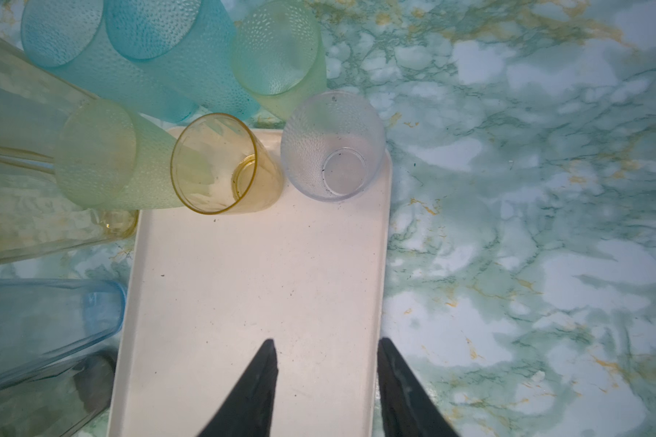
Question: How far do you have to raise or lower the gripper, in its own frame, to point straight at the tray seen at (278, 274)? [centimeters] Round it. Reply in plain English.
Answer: The gripper's vertical error to the tray seen at (278, 274), expressed in its own frame, is 8 cm down.

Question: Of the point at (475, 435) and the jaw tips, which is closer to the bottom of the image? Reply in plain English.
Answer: The point at (475, 435) is nearer the bottom of the image than the jaw tips.

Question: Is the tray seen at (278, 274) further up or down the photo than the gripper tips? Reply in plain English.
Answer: In the photo, the tray seen at (278, 274) appears further up.

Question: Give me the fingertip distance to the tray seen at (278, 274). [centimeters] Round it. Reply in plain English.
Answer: The gap from the gripper tips to the tray seen at (278, 274) is around 16 cm.

